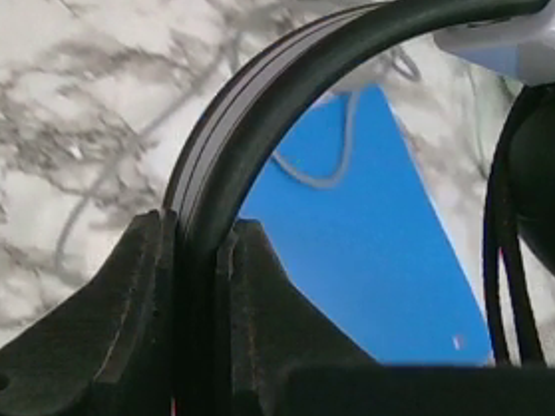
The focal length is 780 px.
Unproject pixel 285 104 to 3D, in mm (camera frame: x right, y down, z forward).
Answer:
(1, -17, 130)

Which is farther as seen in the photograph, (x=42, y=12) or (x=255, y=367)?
(x=42, y=12)

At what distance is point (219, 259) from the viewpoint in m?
0.118

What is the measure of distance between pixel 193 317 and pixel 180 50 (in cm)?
39.7

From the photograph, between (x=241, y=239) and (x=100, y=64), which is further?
(x=100, y=64)

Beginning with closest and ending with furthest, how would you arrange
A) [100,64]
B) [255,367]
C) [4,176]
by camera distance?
[255,367], [4,176], [100,64]

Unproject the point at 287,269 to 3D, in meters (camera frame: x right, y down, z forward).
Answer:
(0.006, 0.040, 0.526)

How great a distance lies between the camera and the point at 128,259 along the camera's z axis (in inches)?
4.55

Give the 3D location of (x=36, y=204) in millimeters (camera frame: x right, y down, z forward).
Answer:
(-137, -2, 439)

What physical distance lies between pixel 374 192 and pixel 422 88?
105 millimetres

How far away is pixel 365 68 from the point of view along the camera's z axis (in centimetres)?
58.2

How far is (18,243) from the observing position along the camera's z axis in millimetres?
433

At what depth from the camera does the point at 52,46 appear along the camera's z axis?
0.448m

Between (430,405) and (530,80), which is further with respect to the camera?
(530,80)

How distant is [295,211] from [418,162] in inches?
5.24

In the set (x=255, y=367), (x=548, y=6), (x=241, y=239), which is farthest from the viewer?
(x=548, y=6)

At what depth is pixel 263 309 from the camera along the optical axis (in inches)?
3.80

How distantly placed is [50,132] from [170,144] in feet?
0.255

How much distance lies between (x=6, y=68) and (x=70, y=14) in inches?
2.07

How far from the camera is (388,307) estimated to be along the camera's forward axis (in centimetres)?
56.7

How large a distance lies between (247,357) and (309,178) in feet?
1.503

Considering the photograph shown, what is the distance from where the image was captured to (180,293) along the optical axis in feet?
0.392

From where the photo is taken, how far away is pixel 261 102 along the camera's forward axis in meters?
0.130
